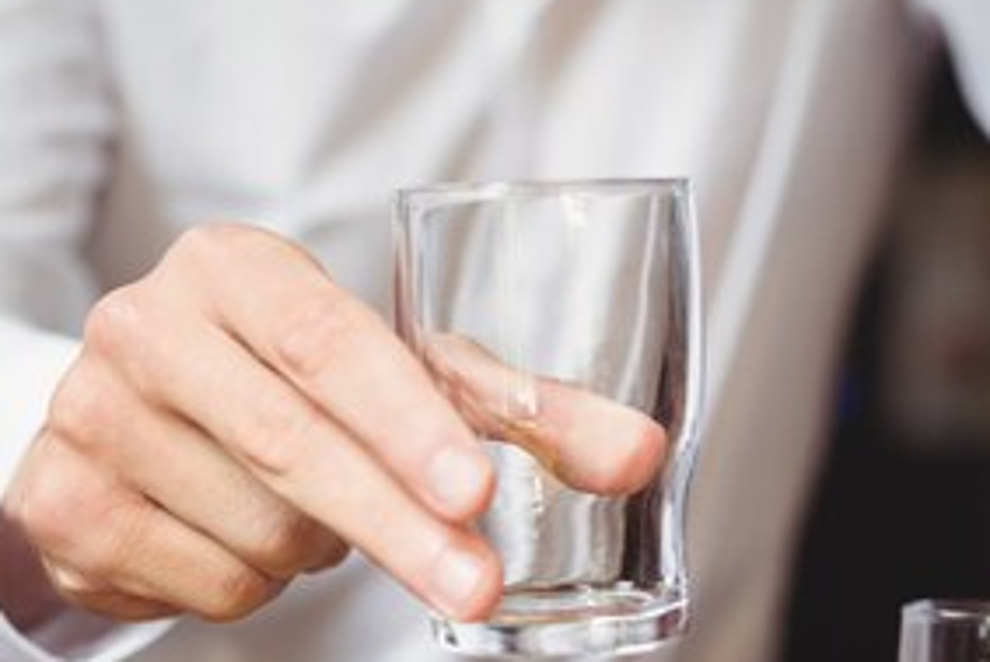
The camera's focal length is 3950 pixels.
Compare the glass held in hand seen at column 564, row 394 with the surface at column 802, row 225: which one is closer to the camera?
glass held in hand seen at column 564, row 394
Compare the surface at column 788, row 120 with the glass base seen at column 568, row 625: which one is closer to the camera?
glass base seen at column 568, row 625
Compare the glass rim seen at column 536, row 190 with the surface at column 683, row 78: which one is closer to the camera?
glass rim seen at column 536, row 190
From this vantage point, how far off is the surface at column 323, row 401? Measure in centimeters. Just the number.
76.6
